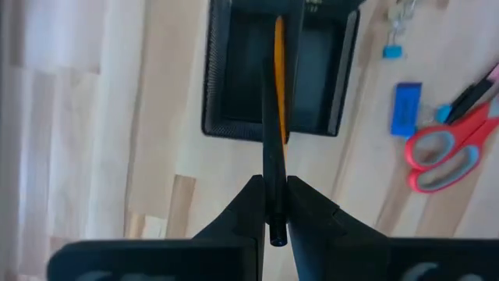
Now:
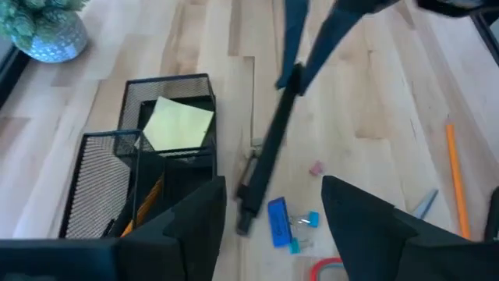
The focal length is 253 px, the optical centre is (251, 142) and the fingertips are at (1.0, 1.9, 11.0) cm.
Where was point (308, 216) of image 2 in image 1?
[439, 110]
